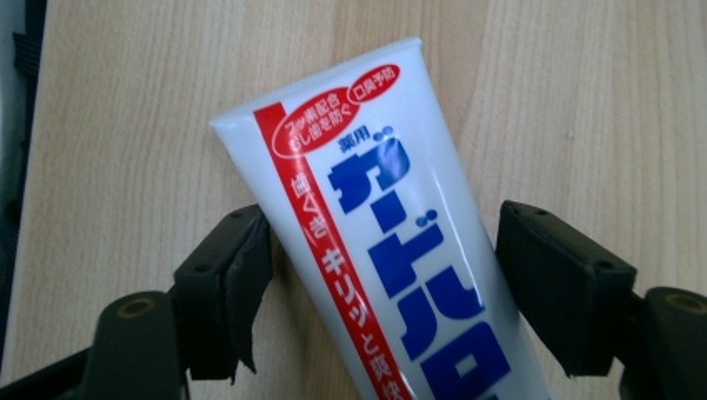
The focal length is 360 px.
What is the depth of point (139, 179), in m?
0.104
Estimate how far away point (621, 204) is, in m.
0.114
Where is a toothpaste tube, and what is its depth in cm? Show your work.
Position in the image: (339, 145)
Edge pixels: (304, 282), (479, 217)
Apparent size = sqrt((479 - 304)^2 + (282 - 217)^2) = 187 px
Real size: about 4.5 cm
Depth = focal length * real size / apparent size = 360 * 4.5 / 187 = 8.7 cm
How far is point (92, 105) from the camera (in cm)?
10.4
